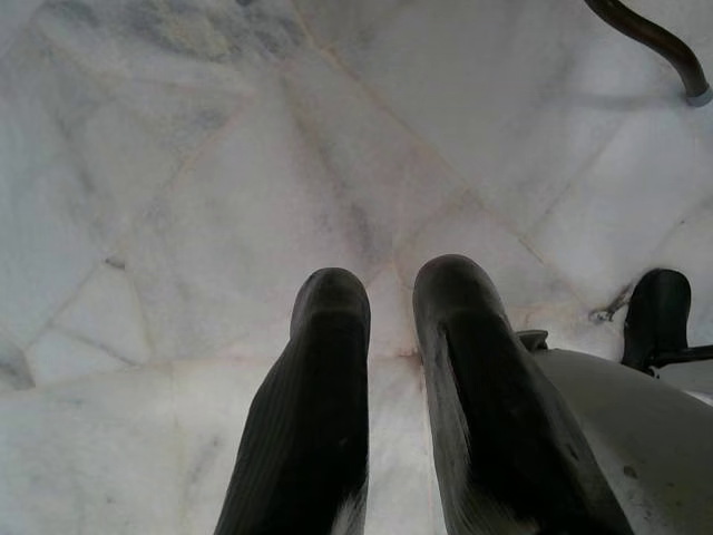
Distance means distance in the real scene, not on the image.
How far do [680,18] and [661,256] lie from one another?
305 millimetres

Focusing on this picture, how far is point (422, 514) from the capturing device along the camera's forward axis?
0.64m

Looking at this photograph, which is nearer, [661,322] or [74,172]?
[661,322]

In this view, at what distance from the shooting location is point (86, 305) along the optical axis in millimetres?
658

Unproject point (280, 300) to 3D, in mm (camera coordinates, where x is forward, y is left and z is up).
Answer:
(636, 112, -47)

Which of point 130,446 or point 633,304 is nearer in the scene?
point 633,304

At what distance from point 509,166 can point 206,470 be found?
1.992 ft

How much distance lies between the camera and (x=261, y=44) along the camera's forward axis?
617 millimetres

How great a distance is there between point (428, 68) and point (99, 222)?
0.51 metres

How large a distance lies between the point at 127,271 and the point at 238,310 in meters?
0.17

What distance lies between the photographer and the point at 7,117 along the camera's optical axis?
2.146 ft

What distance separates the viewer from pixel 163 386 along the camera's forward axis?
65.7 cm

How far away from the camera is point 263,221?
0.63 metres

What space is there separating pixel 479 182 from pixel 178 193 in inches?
16.39

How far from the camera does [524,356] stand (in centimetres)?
6.9

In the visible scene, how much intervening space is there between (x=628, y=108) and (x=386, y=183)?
330mm

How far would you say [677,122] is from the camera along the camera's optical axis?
1.919ft

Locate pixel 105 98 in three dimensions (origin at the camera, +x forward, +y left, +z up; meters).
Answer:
(0.640, 0.362, 0.238)

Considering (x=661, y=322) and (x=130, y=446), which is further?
(x=130, y=446)

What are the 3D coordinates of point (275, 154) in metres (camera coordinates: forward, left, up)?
(0.624, 0.116, 0.154)

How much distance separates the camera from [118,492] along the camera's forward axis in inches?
26.51
